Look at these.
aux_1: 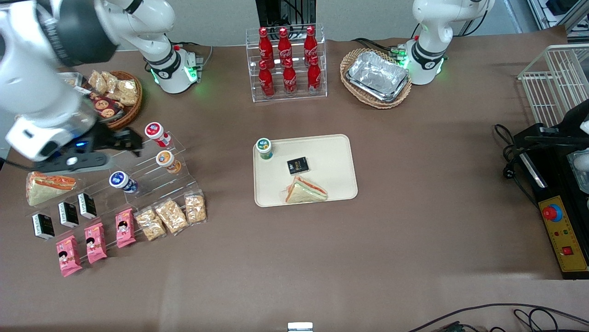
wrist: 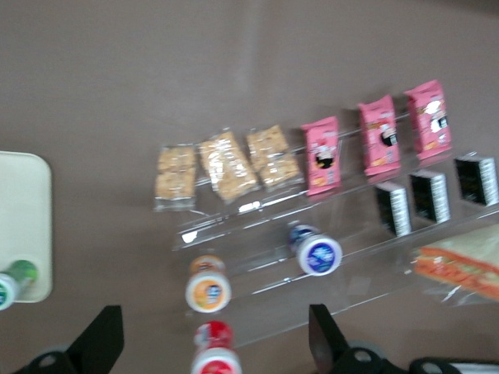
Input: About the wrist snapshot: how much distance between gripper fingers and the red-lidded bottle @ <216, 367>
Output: 270mm
